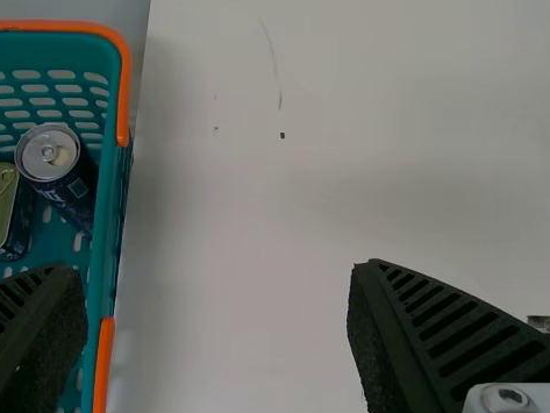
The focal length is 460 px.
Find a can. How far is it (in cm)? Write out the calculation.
Pixel: (52, 158)
Edge pixels: (45, 197), (87, 155)
Apparent size = sqrt((87 - 45)^2 + (197 - 155)^2) = 59 px
Physical size: about 5.0 cm
Depth = focal length * physical size / apparent size = 460 * 5.0 / 59 = 39.0 cm
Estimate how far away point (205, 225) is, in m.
0.36
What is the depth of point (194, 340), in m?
0.34
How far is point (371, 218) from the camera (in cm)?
36.8
